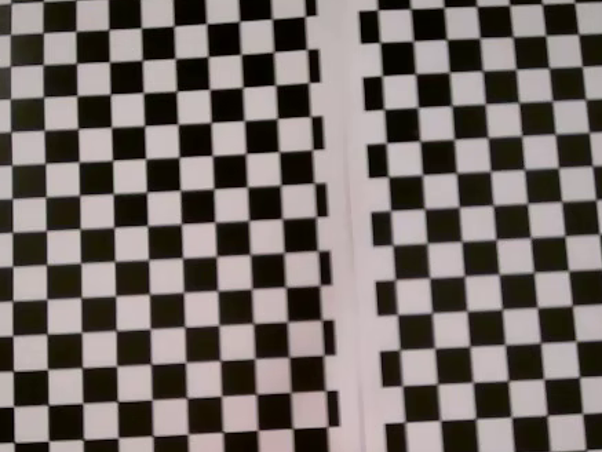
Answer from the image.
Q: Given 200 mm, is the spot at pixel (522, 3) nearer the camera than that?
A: yep
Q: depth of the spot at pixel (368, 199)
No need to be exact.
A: roughly 100 mm
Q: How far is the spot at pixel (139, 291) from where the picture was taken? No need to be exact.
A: roughly 99 mm
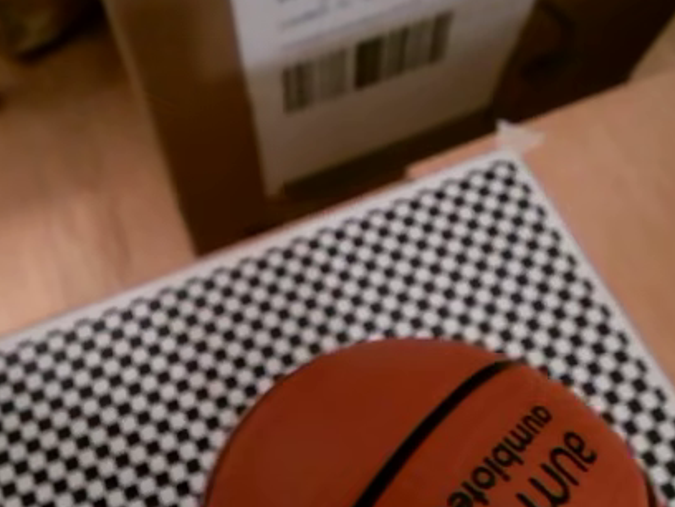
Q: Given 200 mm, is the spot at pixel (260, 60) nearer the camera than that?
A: nope
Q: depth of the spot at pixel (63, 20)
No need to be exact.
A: roughly 862 mm
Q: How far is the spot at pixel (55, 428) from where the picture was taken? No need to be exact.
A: roughly 230 mm
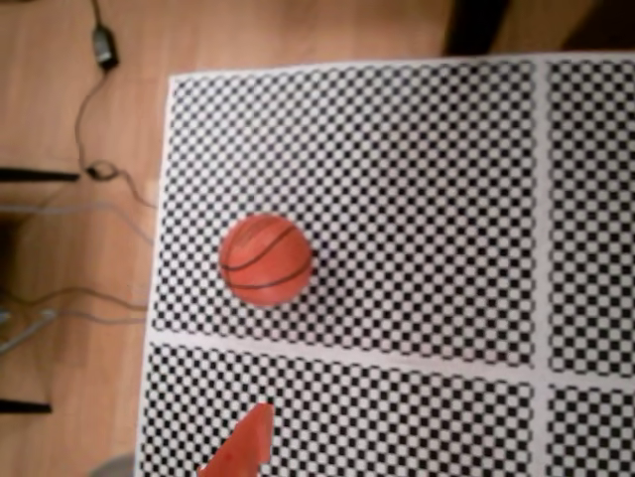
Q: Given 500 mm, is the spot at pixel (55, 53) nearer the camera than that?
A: nope
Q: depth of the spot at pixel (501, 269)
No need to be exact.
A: roughly 233 mm
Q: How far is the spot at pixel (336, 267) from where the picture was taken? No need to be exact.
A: roughly 251 mm
